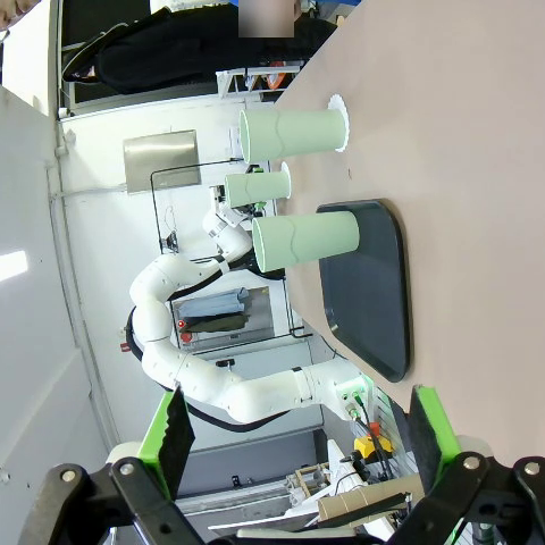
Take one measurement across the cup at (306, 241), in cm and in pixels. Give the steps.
Physical size ≈ 6.8 cm
Edge pixels: (302, 216), (310, 260)
Size in pixels = sqrt((310 - 302)^2 + (260 - 216)^2) = 45 px
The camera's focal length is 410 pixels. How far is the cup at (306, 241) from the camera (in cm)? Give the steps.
Distance from the camera = focal length * physical size / size in pixels = 410 * 6.8 / 45 = 62.0 cm
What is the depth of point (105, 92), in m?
3.791
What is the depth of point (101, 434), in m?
4.045
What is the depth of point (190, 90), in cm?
401.0
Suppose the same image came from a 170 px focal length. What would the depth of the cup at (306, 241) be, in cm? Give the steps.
Distance from the camera = focal length * physical size / size in pixels = 170 * 6.8 / 45 = 25.7 cm
